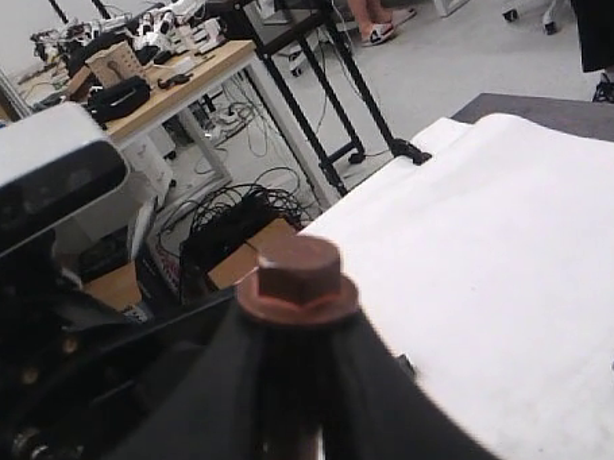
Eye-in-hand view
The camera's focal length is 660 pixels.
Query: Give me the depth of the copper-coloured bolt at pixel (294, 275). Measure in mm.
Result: About 107 mm.
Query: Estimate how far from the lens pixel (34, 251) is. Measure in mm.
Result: I'd estimate 196 mm.
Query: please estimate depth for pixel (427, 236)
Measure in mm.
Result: 664 mm from the camera.
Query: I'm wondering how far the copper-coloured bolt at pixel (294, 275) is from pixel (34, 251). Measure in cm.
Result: approx 11.8 cm
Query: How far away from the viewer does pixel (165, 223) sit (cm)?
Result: It's roughly 296.6 cm from the lens.
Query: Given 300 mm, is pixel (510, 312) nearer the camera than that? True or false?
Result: false
